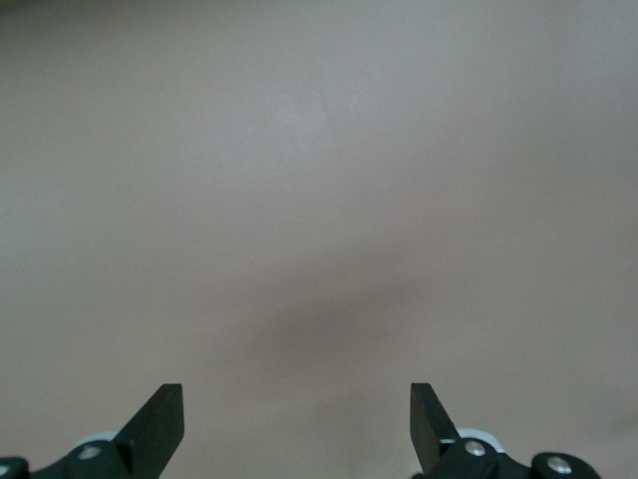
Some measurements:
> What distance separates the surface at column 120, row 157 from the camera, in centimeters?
55.6
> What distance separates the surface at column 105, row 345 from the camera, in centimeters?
61.0
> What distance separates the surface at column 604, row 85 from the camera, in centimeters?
55.2
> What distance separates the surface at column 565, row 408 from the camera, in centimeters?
64.8
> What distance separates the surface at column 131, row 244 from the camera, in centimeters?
58.1
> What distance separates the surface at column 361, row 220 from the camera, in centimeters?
58.2
